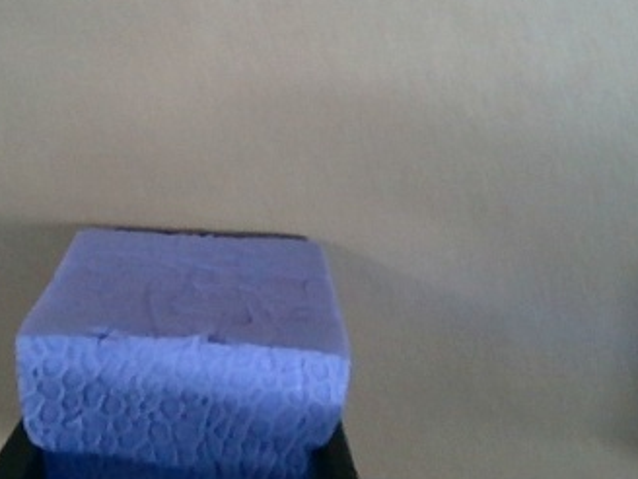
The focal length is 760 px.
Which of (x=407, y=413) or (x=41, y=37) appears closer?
(x=41, y=37)

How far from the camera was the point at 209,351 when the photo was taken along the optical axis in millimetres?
127

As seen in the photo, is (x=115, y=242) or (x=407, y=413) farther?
(x=407, y=413)

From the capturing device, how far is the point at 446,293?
0.200m

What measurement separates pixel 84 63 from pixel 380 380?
0.111 metres

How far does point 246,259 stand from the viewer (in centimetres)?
17.0

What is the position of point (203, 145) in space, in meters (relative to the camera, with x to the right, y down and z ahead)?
(-0.028, -0.023, 0.180)

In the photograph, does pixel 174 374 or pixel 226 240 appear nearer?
pixel 174 374

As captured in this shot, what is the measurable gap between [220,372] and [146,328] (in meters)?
0.015

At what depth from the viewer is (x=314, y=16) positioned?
6.84 inches

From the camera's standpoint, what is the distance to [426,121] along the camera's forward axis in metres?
0.185

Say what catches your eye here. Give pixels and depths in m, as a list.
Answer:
- purple block (185, 359): 0.127 m

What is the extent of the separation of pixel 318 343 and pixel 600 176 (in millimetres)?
98

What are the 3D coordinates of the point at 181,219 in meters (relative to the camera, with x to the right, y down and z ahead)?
(-0.034, -0.005, 0.186)

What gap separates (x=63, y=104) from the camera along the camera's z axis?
0.569ft

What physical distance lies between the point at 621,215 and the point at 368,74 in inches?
2.89

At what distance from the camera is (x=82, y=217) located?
183 millimetres

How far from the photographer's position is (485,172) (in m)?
0.190
